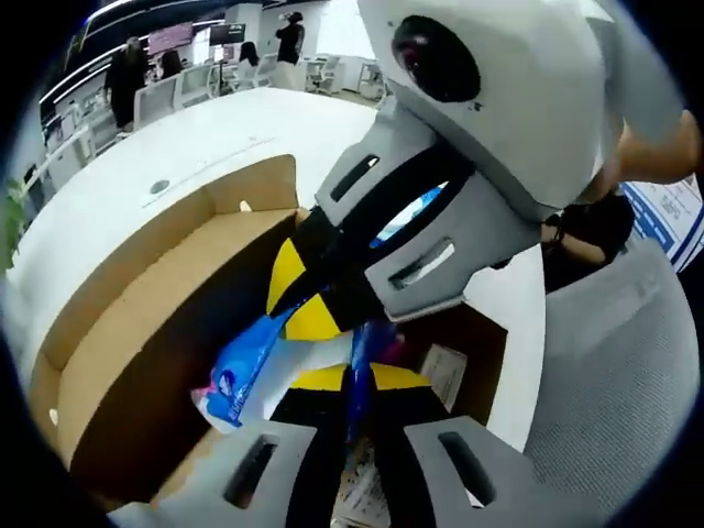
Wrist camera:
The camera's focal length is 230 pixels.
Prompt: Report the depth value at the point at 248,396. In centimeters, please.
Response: 10.0 centimeters.

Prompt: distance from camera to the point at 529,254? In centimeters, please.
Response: Somewhere near 32.2 centimeters.

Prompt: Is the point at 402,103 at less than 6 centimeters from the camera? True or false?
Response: false

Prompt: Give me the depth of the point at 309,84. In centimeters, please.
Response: It's roughly 332.0 centimeters from the lens.

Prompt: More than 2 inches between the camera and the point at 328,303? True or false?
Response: true

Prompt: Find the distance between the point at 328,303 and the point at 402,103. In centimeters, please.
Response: Approximately 8.7 centimeters.

